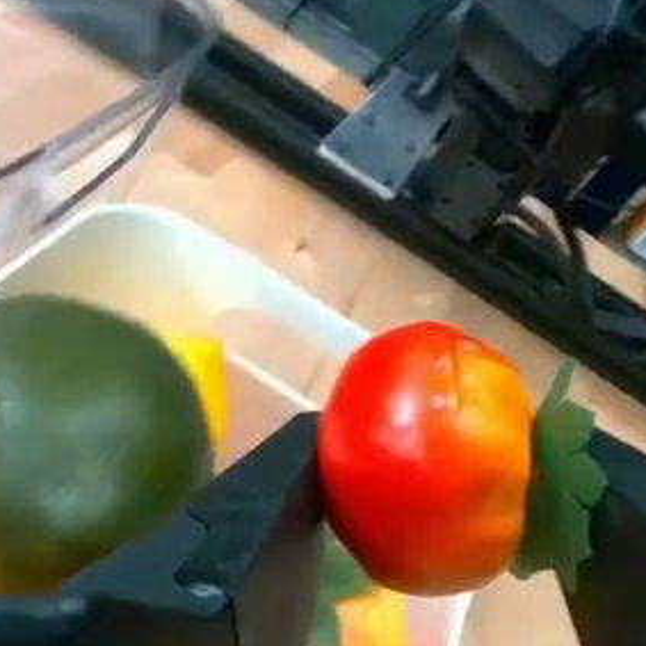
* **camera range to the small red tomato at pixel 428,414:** 8.8 cm.
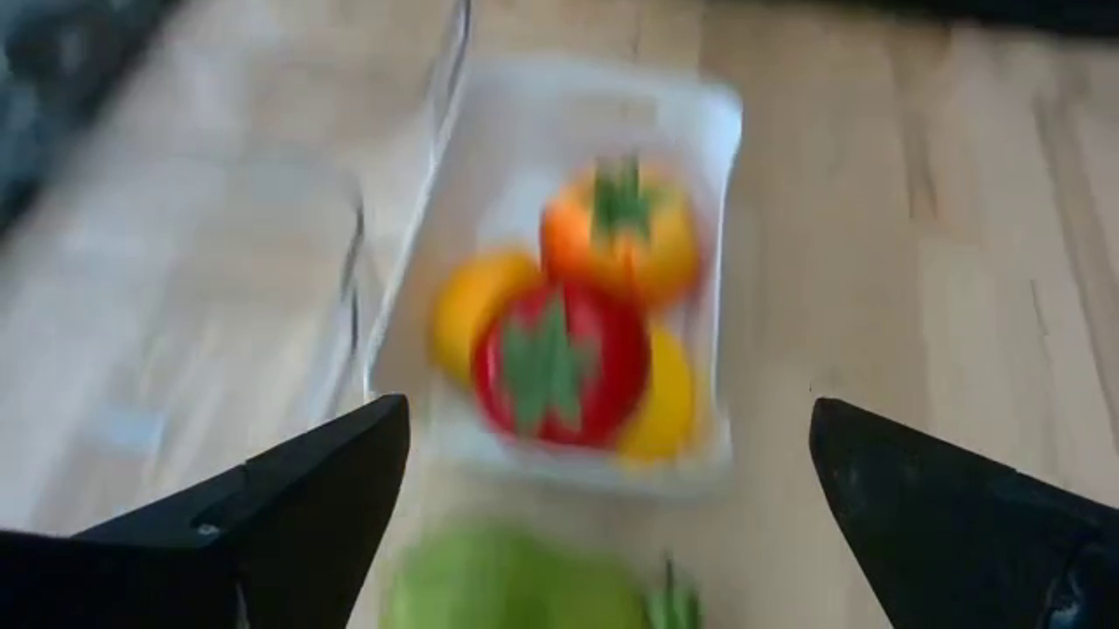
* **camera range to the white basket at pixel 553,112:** 30.8 cm.
